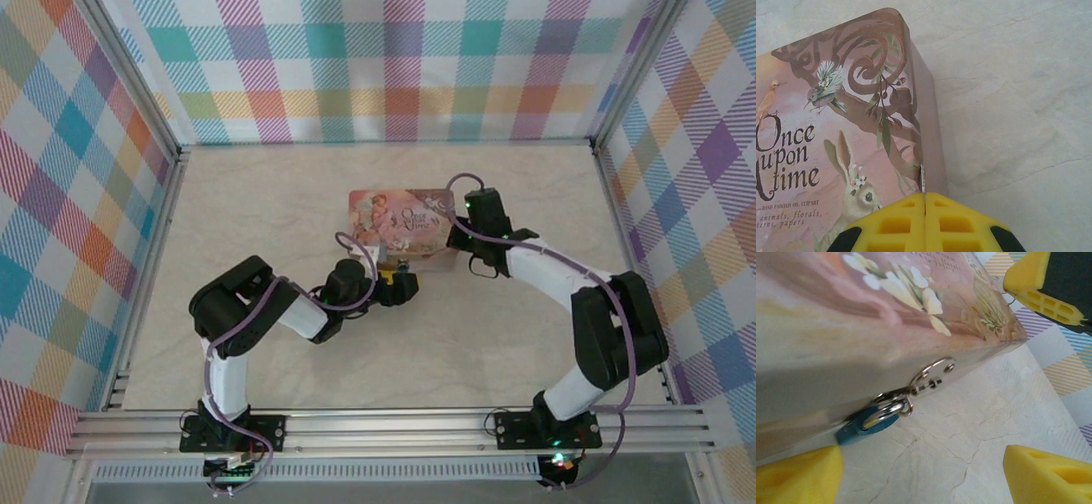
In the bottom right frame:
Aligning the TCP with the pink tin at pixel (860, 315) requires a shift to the left.
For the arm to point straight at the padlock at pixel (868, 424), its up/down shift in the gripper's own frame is 1.4 cm up.
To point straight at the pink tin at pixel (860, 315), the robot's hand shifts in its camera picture up.
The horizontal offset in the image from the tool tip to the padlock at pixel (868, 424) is 2.4 cm left.
